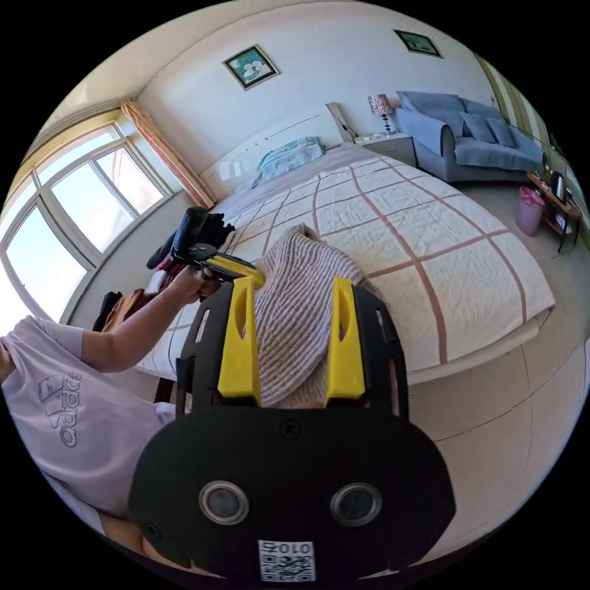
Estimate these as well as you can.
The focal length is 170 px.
**Question:** Point (395, 253) or point (201, 186): which one is farther away from the camera?
**Answer:** point (201, 186)

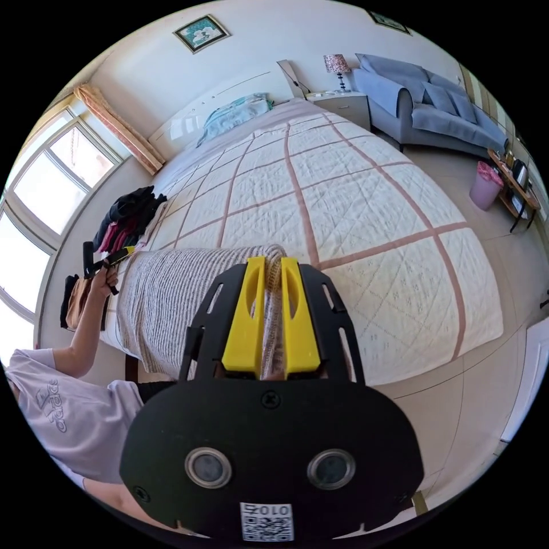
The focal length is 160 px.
**Question:** Point (157, 181) or point (296, 330): which one is farther away from the camera?
**Answer:** point (157, 181)

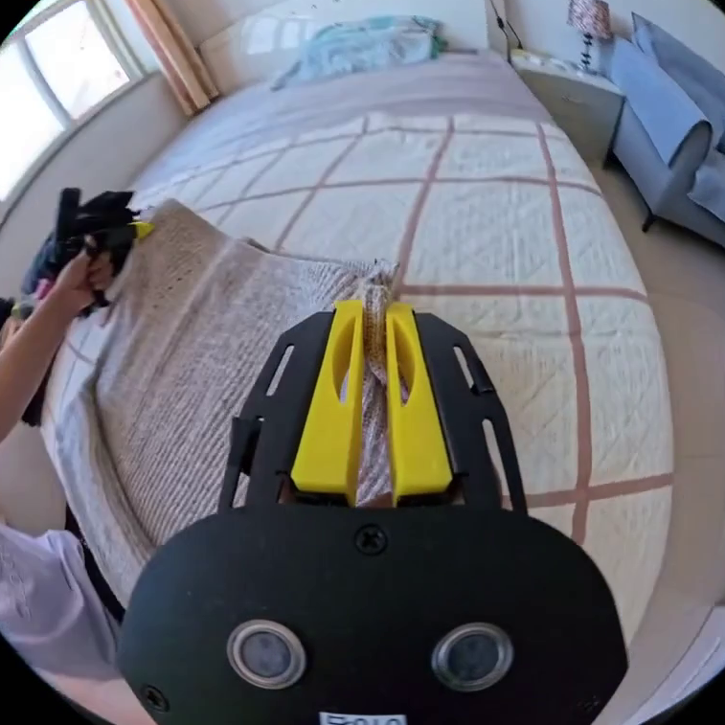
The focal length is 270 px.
**Question:** Point (211, 437) or point (586, 462): which one is farther away from the camera?
**Answer:** point (211, 437)

